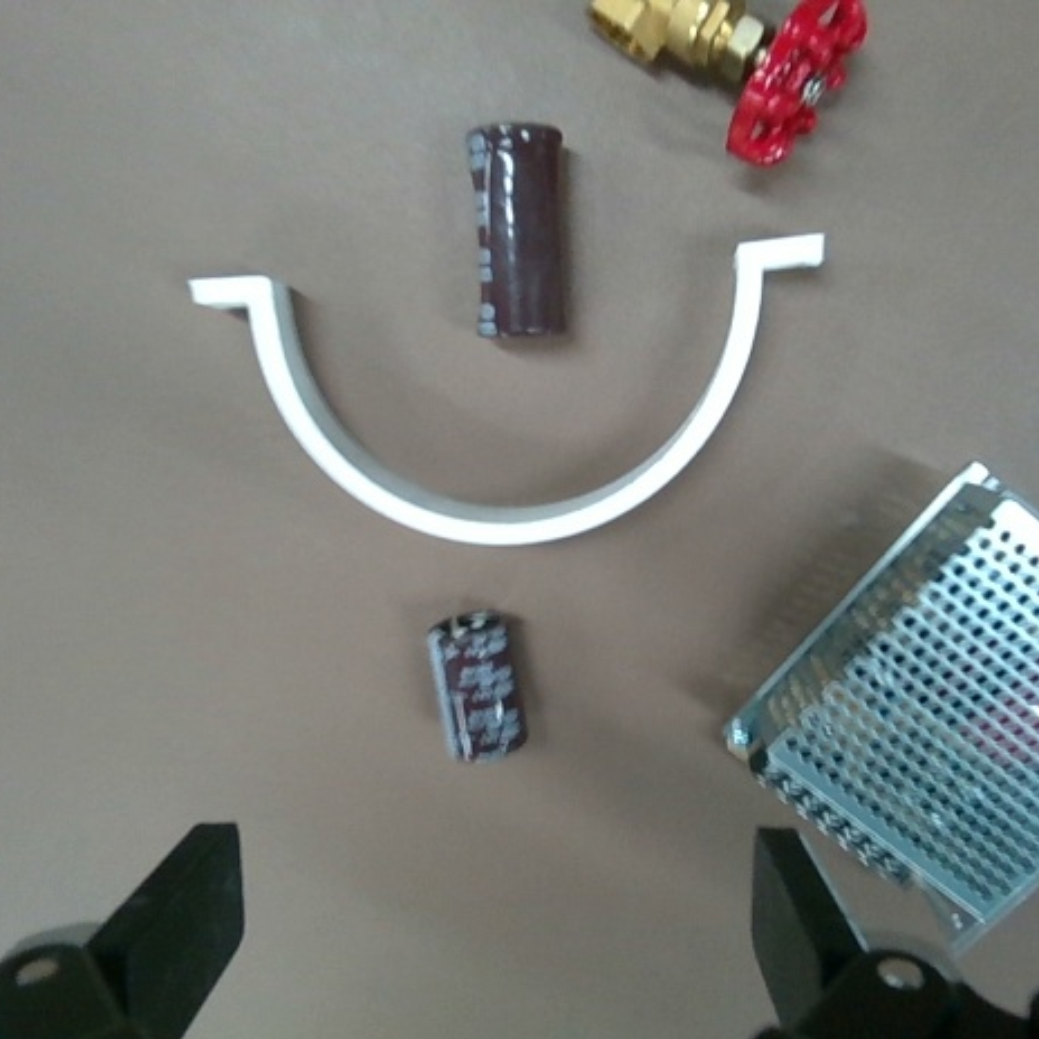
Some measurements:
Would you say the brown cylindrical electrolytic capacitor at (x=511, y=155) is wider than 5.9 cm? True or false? False
